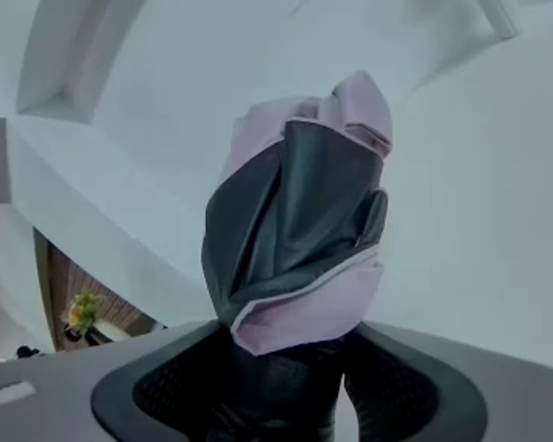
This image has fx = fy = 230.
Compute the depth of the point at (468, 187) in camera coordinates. About 483 millimeters
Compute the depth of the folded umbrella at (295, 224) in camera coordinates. About 88 millimeters
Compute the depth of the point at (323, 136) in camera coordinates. About 94 millimeters
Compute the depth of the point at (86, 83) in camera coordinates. About 492 millimeters
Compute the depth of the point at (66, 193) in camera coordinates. About 487 millimeters
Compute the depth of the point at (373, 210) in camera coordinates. About 94 millimeters
